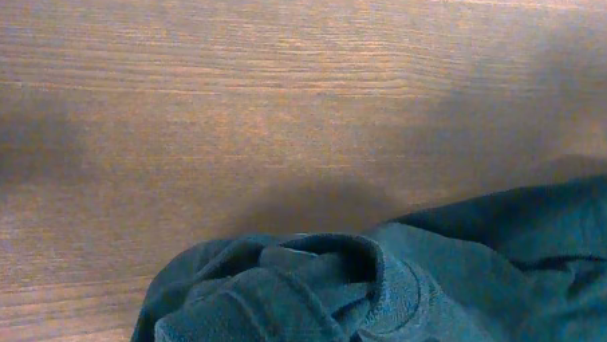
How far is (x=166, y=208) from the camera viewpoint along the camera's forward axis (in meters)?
0.30

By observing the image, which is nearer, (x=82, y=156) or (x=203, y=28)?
(x=82, y=156)

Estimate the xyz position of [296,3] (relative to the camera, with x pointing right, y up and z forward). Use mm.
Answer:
(-5, 146, 383)

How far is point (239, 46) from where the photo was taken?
357mm

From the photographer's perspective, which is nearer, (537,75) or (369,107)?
(369,107)

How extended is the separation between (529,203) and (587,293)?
7.2cm

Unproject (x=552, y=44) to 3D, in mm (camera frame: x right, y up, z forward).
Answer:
(239, 121, 407)

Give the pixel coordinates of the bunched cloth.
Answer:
(294, 315)

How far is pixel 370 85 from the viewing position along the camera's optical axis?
36.0cm

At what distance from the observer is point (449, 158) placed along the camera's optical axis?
34.2cm

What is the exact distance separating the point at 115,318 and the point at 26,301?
0.05 meters

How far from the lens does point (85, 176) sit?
29.8 centimetres

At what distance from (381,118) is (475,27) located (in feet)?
0.47

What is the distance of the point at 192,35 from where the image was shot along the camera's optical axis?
1.163 feet

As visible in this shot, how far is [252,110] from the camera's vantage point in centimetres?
33.5

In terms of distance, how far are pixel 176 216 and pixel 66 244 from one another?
2.69 inches

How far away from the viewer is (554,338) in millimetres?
278

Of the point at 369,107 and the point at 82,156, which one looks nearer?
the point at 82,156
